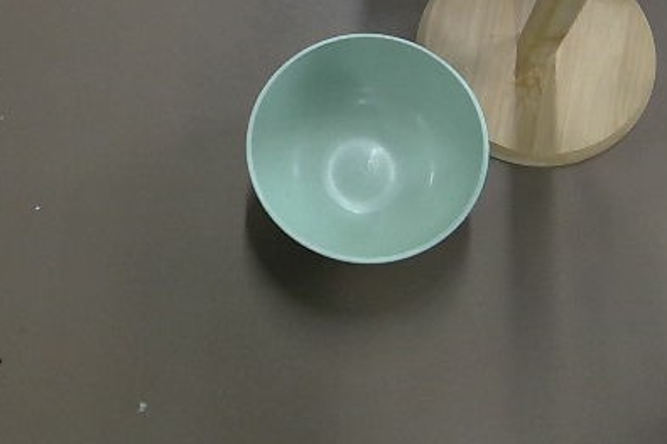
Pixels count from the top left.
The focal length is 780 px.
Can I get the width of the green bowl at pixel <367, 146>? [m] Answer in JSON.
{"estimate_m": 0.133}
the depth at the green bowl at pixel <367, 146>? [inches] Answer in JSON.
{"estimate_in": 19.0}
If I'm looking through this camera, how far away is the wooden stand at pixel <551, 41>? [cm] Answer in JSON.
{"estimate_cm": 45.7}
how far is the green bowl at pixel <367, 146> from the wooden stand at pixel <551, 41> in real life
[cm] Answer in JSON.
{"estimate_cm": 12.5}
